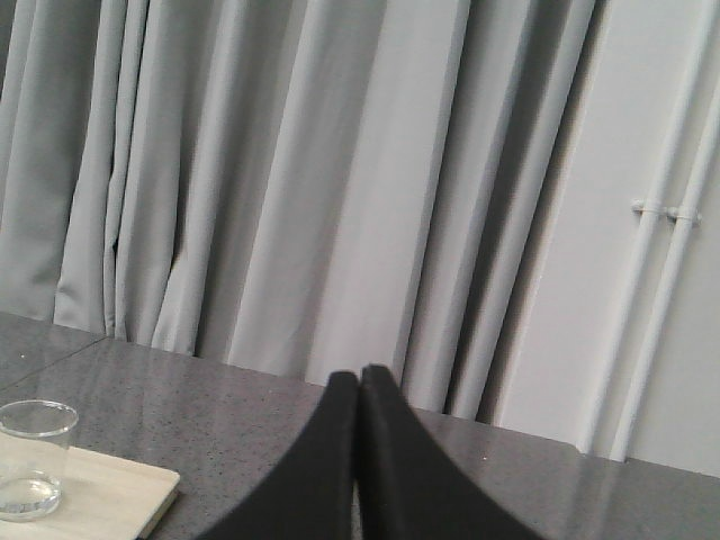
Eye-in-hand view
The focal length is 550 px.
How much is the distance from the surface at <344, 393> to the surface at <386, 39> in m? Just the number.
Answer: 0.744
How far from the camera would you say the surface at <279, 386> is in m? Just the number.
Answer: 0.735
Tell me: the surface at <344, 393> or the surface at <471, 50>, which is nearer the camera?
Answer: surface at <344, 393>
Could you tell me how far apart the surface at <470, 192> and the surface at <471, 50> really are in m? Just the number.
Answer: 0.191
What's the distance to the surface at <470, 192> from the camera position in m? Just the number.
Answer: 0.757
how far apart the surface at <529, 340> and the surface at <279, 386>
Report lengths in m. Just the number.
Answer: 0.350
